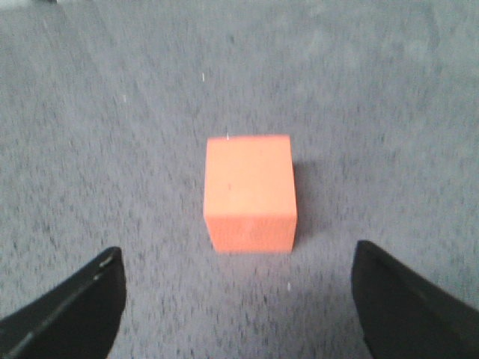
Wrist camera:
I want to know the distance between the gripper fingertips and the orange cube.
118 millimetres.
